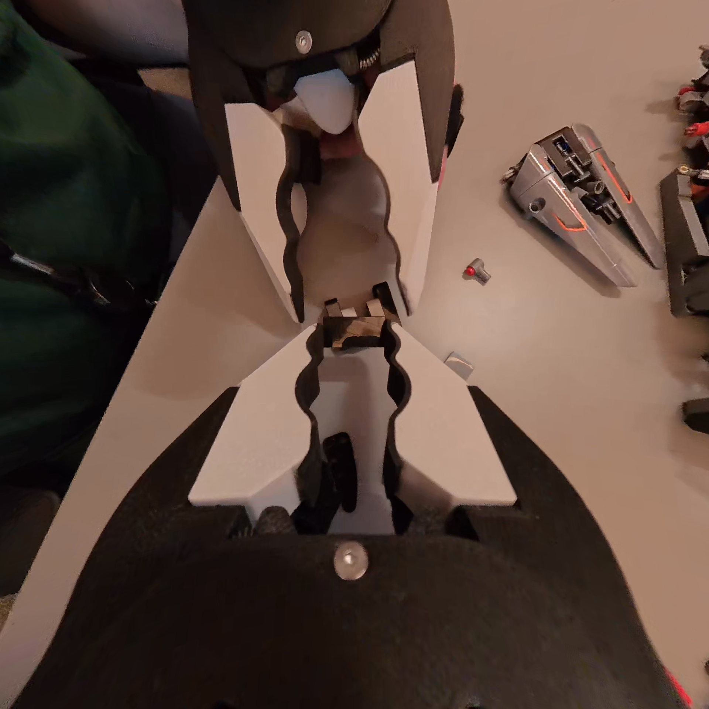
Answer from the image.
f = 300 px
Input: Relative to the camera, is the spot at pixel column 551, row 623 nearer than the flat dark plate at column 353, row 334?
Output: Yes.
Input: From this vantage point, how far off is the spot at pixel column 324, row 265?
Output: 19.9 centimeters.
Input: Measure how far the flat dark plate at column 353, row 334 and the spot at pixel column 519, row 509 are from each other.
Output: 10.7 centimeters.
Input: How far away does the spot at pixel column 98, row 3 sit from the point where this was shot?
Output: 20.7 centimeters.
Input: Which is closer to where the photo was taken from, the spot at pixel column 435, row 19 or the spot at pixel column 519, row 509?
Output: The spot at pixel column 519, row 509.
Input: what is distance between the spot at pixel column 324, row 265 and the spot at pixel column 435, row 19
Output: 12.1 centimeters.
